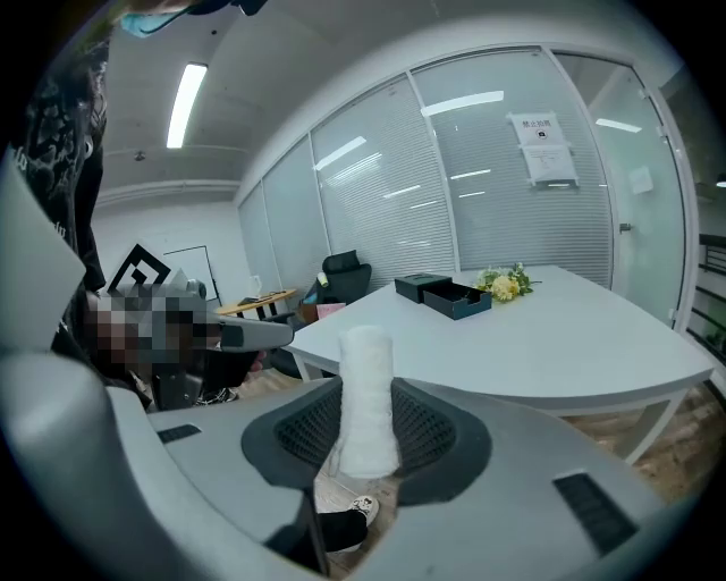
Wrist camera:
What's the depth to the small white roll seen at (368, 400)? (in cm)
9.5 centimeters
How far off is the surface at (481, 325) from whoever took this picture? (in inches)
14.3 inches
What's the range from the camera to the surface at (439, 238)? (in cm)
110.7 centimeters
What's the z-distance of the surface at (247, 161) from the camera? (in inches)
84.0 inches
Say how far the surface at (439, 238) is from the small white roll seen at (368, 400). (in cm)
120.9 centimeters
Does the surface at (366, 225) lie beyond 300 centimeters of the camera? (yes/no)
No
